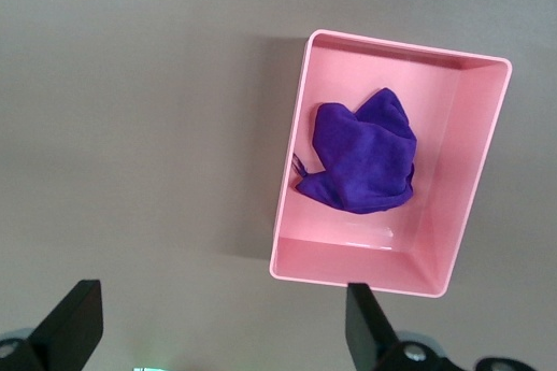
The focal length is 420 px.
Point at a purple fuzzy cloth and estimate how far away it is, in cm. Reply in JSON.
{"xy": [361, 152], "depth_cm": 55.9}
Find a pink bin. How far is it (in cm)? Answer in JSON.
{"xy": [469, 160], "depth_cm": 54.2}
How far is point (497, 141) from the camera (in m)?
0.606
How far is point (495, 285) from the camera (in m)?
0.667
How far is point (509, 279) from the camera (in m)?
0.664
